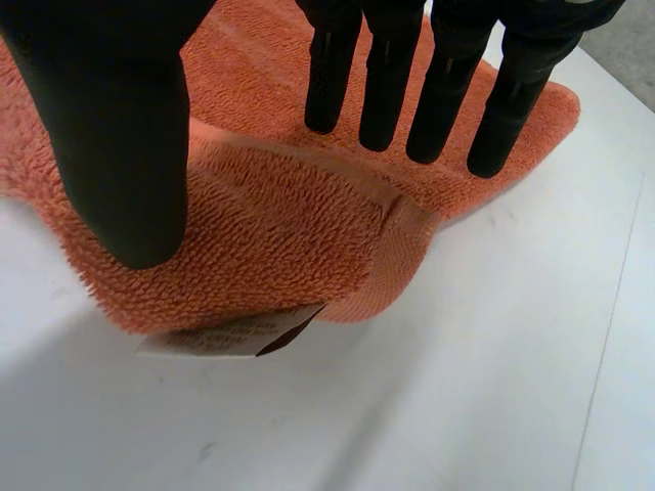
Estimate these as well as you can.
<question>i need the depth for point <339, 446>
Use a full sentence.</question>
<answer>Judging by eye, point <339, 446> is 14.7 cm from the camera.</answer>
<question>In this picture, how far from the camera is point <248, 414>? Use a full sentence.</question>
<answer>From the lens, point <248, 414> is about 14.0 cm away.</answer>
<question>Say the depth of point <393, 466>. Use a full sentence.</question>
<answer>The distance from the camera to point <393, 466> comes out to 15.2 cm.</answer>
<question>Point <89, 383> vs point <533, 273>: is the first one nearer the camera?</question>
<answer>yes</answer>
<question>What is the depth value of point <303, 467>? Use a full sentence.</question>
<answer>From where the picture was taken, point <303, 467> is about 13.9 cm away.</answer>
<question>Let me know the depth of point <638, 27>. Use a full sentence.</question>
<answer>Point <638, 27> has a depth from the camera of 45.6 cm.</answer>
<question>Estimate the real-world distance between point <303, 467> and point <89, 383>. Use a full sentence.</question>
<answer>Measured point to point, point <303, 467> and point <89, 383> are 7.6 cm apart.</answer>
